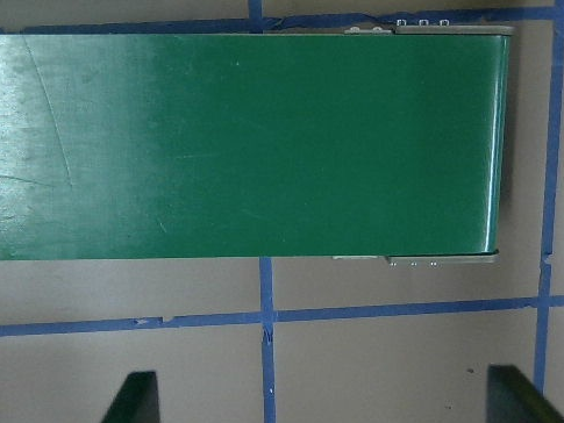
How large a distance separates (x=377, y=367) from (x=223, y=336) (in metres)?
0.137

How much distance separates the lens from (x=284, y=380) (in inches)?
18.88

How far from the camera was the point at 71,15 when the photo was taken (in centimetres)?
39.9

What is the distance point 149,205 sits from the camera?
366 mm

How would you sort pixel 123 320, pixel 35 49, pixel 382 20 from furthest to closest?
pixel 123 320 → pixel 382 20 → pixel 35 49

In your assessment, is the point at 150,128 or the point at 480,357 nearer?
the point at 150,128

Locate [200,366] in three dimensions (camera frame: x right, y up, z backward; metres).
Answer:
(-0.070, -0.134, -0.473)

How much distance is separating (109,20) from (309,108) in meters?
0.173

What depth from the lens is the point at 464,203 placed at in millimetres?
373

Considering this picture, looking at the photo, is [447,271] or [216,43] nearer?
[216,43]

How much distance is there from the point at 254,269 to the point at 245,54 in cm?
18.5

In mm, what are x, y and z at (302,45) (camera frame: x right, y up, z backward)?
(14, 107, -345)

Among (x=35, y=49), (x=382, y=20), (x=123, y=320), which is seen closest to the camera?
(x=35, y=49)

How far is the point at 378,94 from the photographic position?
354 millimetres

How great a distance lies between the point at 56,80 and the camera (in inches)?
13.63

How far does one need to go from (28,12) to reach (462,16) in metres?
0.329

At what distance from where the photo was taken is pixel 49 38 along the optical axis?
34.0 centimetres

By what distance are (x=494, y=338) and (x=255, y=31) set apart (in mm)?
330

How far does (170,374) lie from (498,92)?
1.135 ft

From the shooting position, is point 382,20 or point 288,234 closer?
point 288,234

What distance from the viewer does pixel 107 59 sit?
344mm

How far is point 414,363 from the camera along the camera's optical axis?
1.577ft

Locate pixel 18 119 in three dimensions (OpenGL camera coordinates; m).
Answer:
(-0.173, 0.061, -0.351)
